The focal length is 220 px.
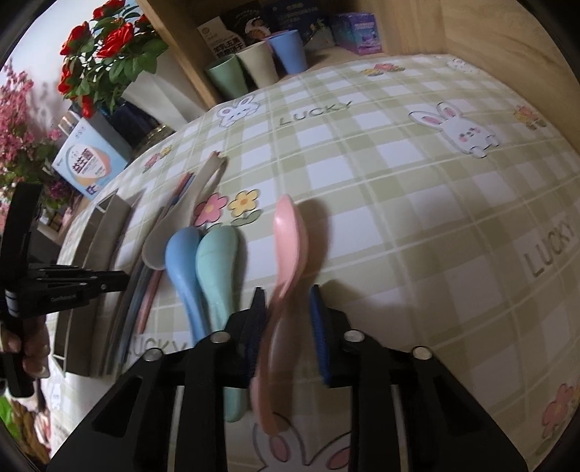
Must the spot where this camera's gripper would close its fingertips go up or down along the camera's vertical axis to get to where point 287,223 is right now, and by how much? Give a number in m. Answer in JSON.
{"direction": "up", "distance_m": 0.047}

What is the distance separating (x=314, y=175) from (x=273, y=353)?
0.140 metres

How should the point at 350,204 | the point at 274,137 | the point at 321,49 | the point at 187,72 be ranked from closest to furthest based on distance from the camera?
the point at 350,204 → the point at 274,137 → the point at 187,72 → the point at 321,49

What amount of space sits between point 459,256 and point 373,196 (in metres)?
0.074

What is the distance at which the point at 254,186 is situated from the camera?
20.2 centimetres

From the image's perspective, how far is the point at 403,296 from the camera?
0.367ft

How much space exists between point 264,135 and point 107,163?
60.3cm

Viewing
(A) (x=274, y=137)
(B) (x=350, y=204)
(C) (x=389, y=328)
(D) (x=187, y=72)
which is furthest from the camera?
(D) (x=187, y=72)

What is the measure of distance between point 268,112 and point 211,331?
28.2 centimetres

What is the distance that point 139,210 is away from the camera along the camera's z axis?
0.277 meters

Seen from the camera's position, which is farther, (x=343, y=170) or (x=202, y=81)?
(x=202, y=81)

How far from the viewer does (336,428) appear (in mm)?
87

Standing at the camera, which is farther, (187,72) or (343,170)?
(187,72)

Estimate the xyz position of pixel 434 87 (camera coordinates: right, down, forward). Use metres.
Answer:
(0.202, -0.210, 0.200)

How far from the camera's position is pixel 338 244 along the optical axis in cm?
14.3

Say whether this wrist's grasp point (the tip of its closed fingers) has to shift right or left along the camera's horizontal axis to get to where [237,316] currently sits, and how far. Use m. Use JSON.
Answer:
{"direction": "left", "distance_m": 0.023}

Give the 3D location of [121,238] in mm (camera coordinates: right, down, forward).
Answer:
(-242, -5, 264)

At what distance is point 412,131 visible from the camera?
0.560 ft

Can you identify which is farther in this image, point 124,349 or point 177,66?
point 177,66

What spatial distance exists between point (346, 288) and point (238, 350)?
0.076 metres

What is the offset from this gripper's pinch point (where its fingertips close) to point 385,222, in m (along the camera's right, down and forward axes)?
(0.065, -0.049, 0.009)

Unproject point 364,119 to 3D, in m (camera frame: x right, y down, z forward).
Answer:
(0.083, -0.127, 0.200)

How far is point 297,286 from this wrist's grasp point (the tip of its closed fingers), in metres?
0.014

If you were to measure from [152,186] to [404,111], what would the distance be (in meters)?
0.360

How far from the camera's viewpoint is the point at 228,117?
0.323 m

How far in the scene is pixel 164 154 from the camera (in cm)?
35.2

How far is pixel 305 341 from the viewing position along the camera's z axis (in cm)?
12.0
